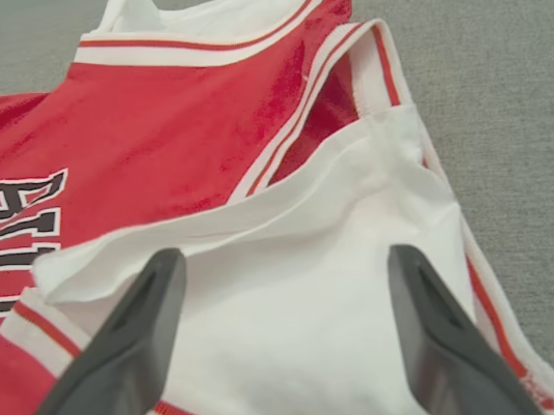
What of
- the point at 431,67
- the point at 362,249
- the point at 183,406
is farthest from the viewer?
the point at 431,67

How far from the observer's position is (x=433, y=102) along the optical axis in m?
0.219

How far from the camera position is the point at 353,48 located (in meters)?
0.196

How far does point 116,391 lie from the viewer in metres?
0.073

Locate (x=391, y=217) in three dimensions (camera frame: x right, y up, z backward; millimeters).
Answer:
(37, -4, -165)

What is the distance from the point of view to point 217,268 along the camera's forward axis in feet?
0.501

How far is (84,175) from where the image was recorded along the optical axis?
21.7 cm

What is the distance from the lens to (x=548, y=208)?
0.172 metres

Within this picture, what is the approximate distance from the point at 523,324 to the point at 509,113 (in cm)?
9.3

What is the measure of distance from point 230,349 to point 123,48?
7.27 inches

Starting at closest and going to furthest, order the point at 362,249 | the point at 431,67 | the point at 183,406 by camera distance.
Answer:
the point at 183,406, the point at 362,249, the point at 431,67

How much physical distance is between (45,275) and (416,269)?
0.110 m

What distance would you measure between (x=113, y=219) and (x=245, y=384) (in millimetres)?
94

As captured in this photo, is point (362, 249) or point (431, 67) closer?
point (362, 249)

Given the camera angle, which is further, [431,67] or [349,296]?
[431,67]

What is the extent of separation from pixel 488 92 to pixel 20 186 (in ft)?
0.690

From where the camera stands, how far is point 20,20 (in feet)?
1.446

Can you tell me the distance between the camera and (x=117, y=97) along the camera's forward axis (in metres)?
0.251

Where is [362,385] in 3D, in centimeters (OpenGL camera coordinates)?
(2.1, -4.4, -12.6)

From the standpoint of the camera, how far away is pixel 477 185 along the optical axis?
0.604 feet

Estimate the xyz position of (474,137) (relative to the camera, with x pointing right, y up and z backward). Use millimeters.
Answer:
(77, 27, -200)

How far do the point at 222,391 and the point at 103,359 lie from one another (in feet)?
0.210

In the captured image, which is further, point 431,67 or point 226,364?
point 431,67
